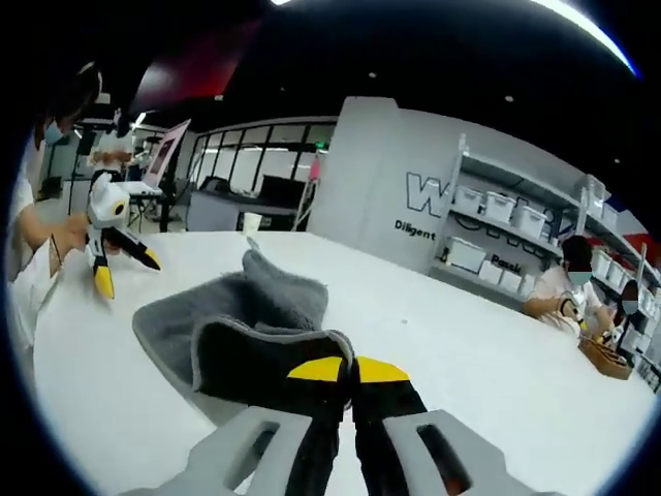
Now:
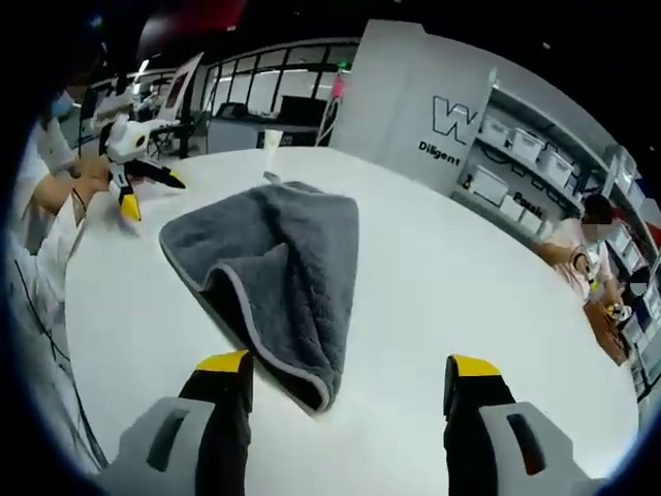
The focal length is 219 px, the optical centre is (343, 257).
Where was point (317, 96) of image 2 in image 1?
[296, 177]
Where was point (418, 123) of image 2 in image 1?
[393, 201]
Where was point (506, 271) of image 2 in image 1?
[496, 341]
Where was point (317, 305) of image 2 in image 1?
hidden
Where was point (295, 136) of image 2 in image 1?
[274, 219]
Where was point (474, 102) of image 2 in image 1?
[445, 173]
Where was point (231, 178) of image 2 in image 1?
[208, 263]
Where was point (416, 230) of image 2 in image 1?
[401, 320]
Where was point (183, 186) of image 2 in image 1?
[158, 267]
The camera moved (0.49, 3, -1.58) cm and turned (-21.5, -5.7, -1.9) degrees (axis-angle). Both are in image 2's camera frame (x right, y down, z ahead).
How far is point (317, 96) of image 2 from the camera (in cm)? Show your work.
Match in image 1: (296, 177)
Lens distortion: too large to triangulate
Depth: about 297.6 cm
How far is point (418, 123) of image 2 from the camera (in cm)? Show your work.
Match in image 1: (393, 201)
Lens distortion: too large to triangulate
Depth: about 213.9 cm
